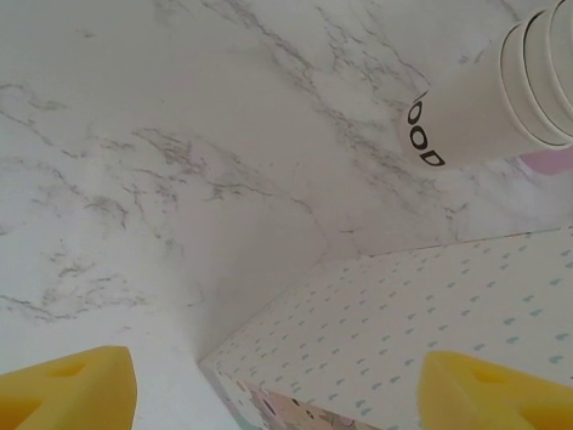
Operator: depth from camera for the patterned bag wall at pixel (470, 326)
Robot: 15.9 centimetres
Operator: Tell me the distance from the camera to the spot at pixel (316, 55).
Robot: 37.1 centimetres
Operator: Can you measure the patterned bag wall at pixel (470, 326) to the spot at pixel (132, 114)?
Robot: 23.3 centimetres
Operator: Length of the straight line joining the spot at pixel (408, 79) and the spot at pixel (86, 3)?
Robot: 25.9 centimetres
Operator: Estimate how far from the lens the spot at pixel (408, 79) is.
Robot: 41.2 centimetres
